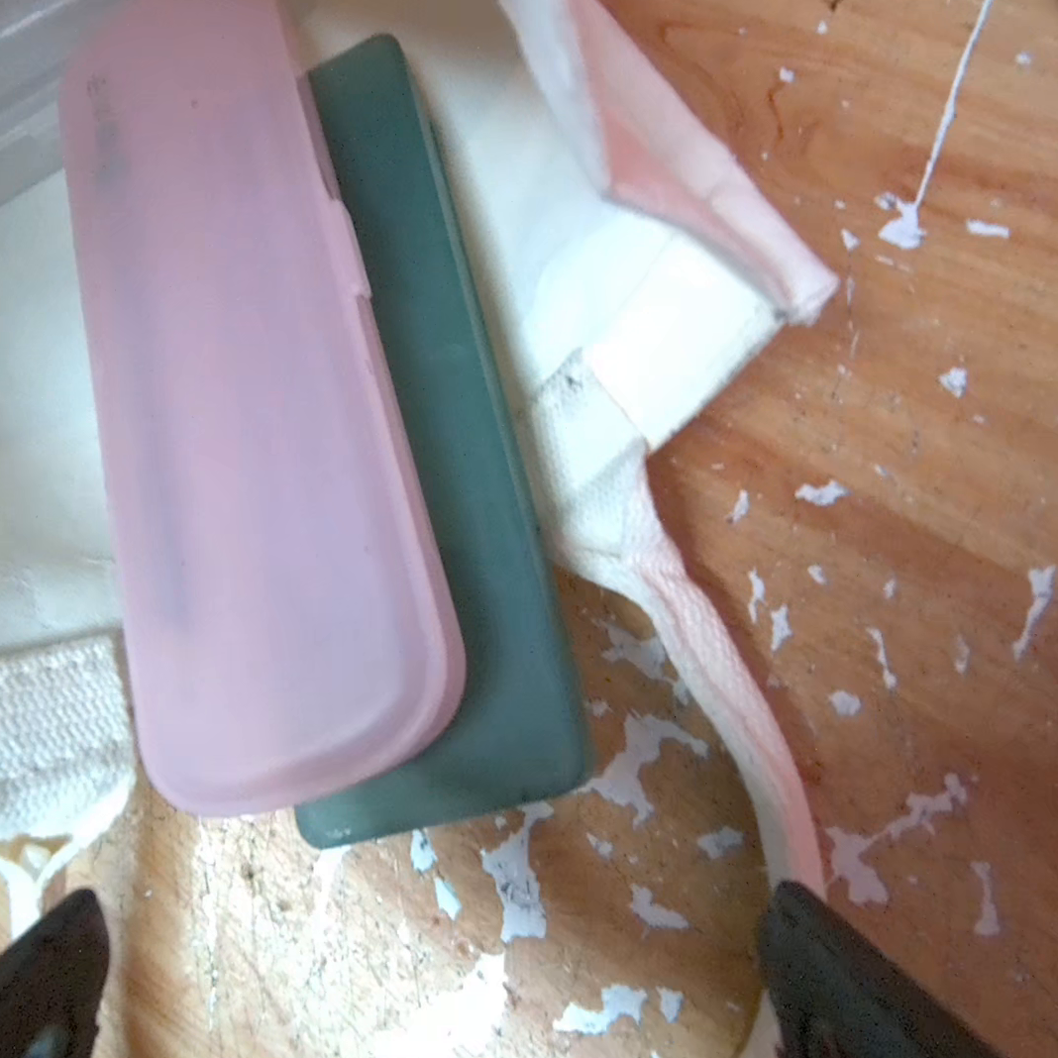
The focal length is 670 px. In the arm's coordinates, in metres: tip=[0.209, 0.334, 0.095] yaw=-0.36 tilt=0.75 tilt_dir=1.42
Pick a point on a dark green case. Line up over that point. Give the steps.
Dark green case: at (507, 753)
Going straight down, the gripper lands at: (499, 841)
Error right in the picture: about 0.006 m
Error up in the picture: about 0.020 m
Picture right, in the arm's axes = (cos(yaw), sin(yaw)) = (cos(-0.36), sin(-0.36)) = (0.936, -0.352)
Picture up, in the arm's axes = (-sin(yaw), cos(yaw)) = (0.352, 0.936)
Move = error right * picture right + error up * picture up = 0.006 * (0.936, -0.352) + 0.020 * (0.352, 0.936) = (0.013, 0.017) m
New position = tip + move = (0.209, 0.334) + (0.013, 0.017) = (0.222, 0.351) m
Distance to move = sqrt(0.013^2 + 0.017^2) = 0.021 m
Lined up already (within 0.02 m)? 0.021 >= 0.02, so no
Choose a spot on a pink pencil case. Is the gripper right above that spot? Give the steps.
Pink pencil case: at (296, 659)
Going straight down, the gripper lands at: (499, 841)
Error right in the picture: about -0.036 m
Error up in the picture: about 0.038 m
Picture right, in the arm's axes = (cos(yaw), sin(yaw)) = (cos(-0.36), sin(-0.36)) = (0.936, -0.352)
Picture up, in the arm's axes = (-sin(yaw), cos(yaw)) = (0.352, 0.936)
Move = error right * picture right + error up * picture up = -0.036 * (0.936, -0.352) + 0.038 * (0.352, 0.936) = (-0.020, 0.048) m
New position = tip + move = (0.209, 0.334) + (-0.020, 0.048) = (0.189, 0.382) m
Distance to move = sqrt((-0.020)^2 + 0.048^2) = 0.052 m
Lined up (within 0.02 m)? 0.052 >= 0.02, so no
